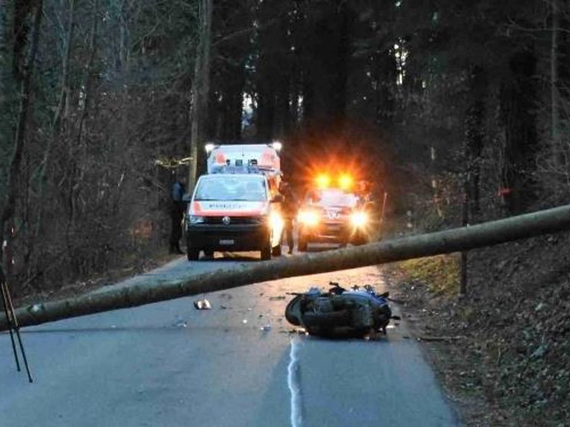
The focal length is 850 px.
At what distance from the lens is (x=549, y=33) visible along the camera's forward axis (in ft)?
48.8

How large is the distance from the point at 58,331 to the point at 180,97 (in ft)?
69.6

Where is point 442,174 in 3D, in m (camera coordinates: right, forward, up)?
(4.83, 26.04, 1.21)

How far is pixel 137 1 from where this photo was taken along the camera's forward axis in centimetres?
2394

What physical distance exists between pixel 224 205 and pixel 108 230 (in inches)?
116

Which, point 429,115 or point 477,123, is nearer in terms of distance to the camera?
point 477,123

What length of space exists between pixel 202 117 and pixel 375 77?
825 inches

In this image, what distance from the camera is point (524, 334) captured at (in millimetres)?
8934

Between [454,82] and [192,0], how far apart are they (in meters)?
15.2

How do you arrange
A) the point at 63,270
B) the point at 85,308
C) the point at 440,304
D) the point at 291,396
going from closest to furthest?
the point at 291,396 < the point at 85,308 < the point at 440,304 < the point at 63,270

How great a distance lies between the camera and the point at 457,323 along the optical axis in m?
11.5

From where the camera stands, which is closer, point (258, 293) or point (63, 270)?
point (258, 293)

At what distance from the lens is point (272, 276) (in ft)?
36.3

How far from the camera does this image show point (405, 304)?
14.1 m

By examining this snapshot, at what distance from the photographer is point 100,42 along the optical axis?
21.7 meters

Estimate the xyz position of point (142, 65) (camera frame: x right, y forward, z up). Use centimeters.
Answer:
(-411, 2466, 427)

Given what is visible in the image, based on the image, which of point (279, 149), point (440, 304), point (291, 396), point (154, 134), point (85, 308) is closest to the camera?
point (291, 396)

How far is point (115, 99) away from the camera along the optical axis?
21986 millimetres

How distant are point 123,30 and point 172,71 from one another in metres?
4.57

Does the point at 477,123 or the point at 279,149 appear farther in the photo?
the point at 279,149

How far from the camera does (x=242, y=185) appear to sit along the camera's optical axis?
73.6 feet

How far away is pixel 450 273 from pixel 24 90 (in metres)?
8.11

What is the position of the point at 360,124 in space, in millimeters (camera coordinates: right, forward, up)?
(4421, 50049, 5259)
